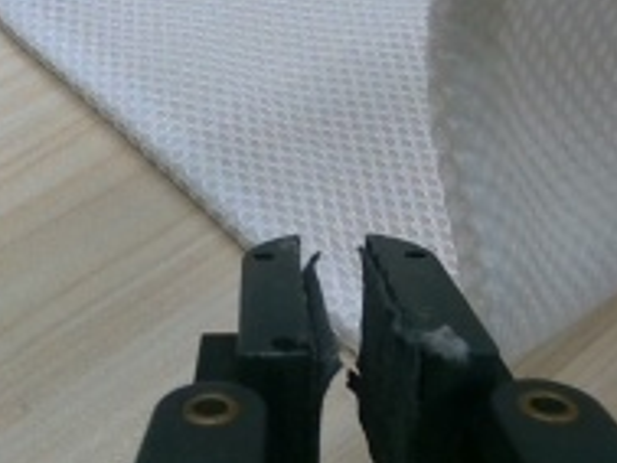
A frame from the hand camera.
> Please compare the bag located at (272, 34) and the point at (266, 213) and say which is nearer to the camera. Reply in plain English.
Pretty sure it's the point at (266, 213).
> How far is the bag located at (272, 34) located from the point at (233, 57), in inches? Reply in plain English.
They're about 0.6 inches apart.
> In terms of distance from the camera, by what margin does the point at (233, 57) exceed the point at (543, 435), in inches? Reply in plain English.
The point at (233, 57) is farther by 5.5 inches.
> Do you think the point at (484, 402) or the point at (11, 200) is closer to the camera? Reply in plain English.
It's the point at (484, 402).
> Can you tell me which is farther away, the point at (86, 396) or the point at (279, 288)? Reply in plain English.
I'd go with the point at (86, 396).
